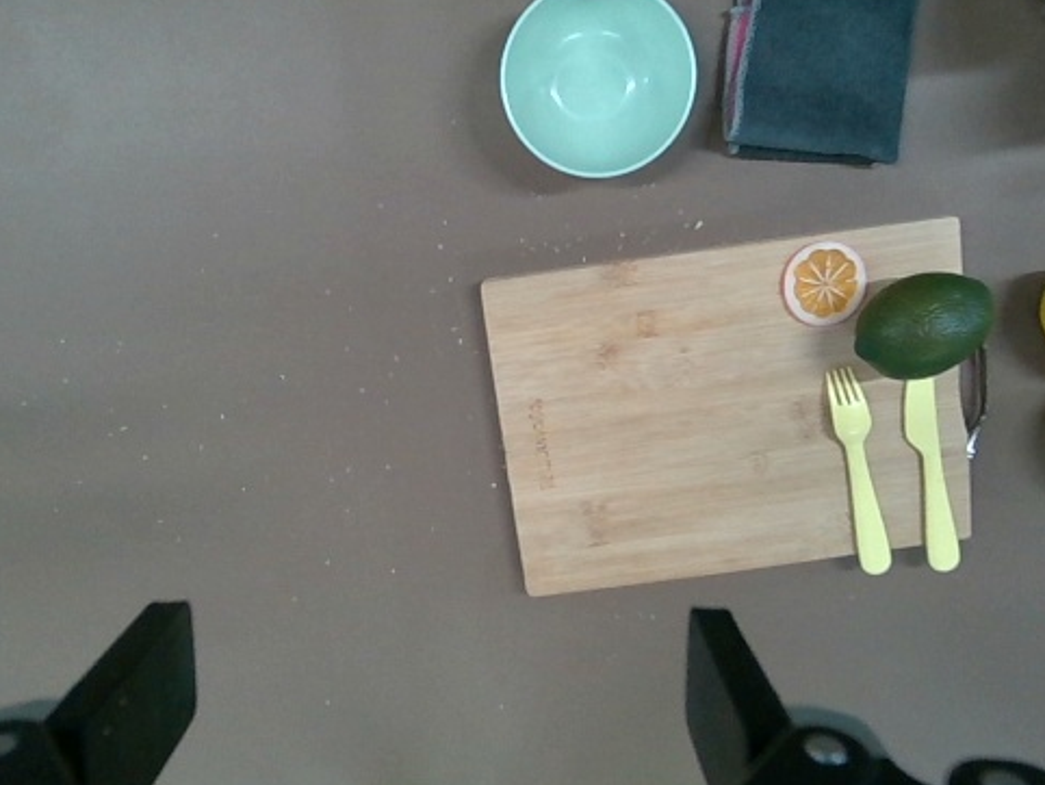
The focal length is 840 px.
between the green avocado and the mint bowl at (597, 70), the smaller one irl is the green avocado.
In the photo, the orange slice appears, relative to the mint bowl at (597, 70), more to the right.
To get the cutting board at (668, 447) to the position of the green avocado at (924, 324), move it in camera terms 14.4cm right, 8.8cm up and 7.6cm back.
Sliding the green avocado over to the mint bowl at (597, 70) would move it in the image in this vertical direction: up.
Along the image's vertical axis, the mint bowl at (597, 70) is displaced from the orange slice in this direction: up.
